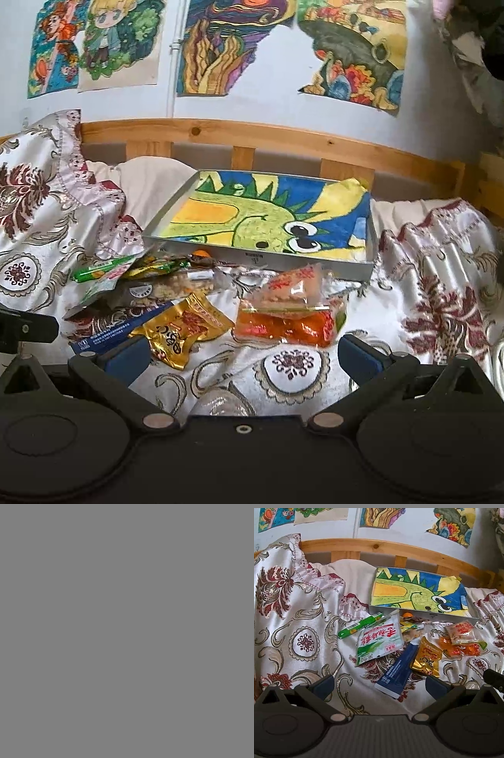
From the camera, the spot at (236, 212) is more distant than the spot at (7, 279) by 261 millimeters.
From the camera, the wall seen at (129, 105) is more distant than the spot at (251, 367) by 400 millimeters.
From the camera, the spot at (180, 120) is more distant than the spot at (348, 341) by 455 millimeters.
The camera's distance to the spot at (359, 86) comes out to 543 millimeters.
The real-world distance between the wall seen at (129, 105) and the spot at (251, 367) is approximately 689 millimeters.
